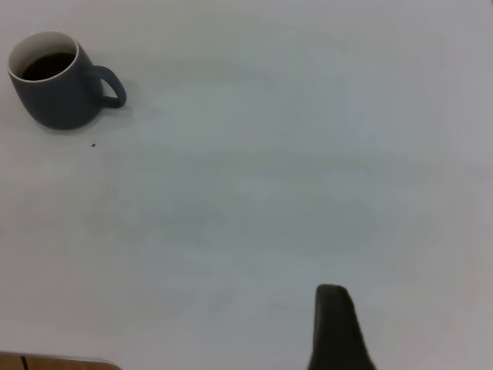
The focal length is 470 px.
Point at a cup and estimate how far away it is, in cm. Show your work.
Location: (57, 95)
Opposite edges: (41, 32), (87, 123)
Apparent span = sqrt((87 - 41)^2 + (123 - 32)^2) = 102 px
Physical span: about 11.9 cm
Depth = focal length * physical span / apparent span = 470 * 11.9 / 102 = 54.8 cm
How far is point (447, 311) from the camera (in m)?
0.466
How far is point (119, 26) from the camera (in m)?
0.668
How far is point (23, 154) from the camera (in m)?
0.559
